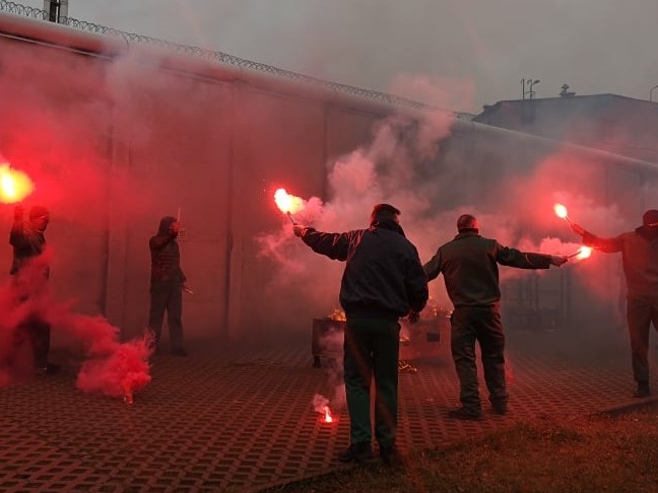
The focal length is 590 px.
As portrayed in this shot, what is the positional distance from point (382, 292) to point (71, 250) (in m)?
6.30

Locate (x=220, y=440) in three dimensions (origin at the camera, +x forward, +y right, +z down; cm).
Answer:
(460, -85, 152)

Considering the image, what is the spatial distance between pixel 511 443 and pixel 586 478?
77 cm

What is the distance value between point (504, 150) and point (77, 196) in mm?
10227

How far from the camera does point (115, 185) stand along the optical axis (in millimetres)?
9369

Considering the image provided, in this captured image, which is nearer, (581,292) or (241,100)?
(241,100)

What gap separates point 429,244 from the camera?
12523mm

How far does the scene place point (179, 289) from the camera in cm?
910

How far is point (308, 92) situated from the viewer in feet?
37.8

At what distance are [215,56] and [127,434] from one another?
7181mm

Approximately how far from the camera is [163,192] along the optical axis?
995cm

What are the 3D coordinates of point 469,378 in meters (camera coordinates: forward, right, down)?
(5.57, 1.32, 1.25)

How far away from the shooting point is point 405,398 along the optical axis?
253 inches

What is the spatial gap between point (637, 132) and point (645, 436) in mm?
33108

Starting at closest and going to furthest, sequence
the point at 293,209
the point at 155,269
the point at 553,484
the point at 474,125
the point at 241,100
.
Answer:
the point at 553,484
the point at 293,209
the point at 155,269
the point at 241,100
the point at 474,125

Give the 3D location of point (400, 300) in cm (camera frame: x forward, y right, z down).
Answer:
(448, 54, 41)

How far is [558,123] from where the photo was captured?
33.6 metres

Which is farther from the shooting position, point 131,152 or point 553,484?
point 131,152

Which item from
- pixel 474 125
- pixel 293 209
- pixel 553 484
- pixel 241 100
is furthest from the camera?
pixel 474 125

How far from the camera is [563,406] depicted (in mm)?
6048

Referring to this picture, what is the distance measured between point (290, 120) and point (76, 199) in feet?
14.2

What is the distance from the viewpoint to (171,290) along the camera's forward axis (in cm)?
900

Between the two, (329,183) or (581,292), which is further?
(581,292)
